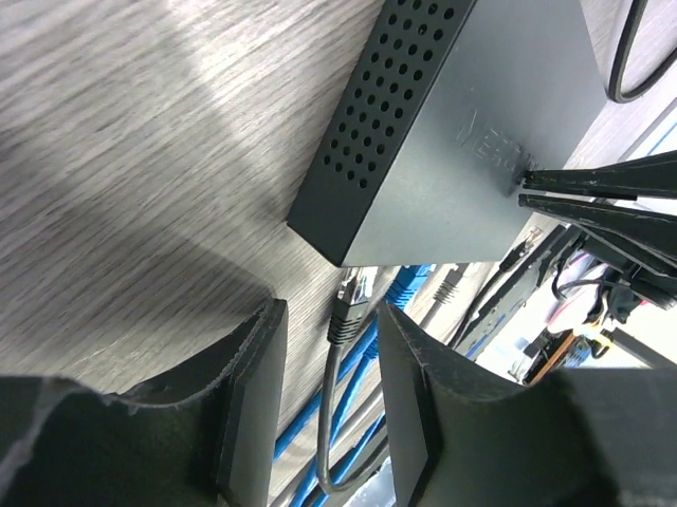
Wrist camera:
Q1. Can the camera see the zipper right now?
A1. No

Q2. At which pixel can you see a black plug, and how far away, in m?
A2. (350, 304), 0.174 meters

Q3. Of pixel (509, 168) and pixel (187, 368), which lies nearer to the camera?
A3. pixel (187, 368)

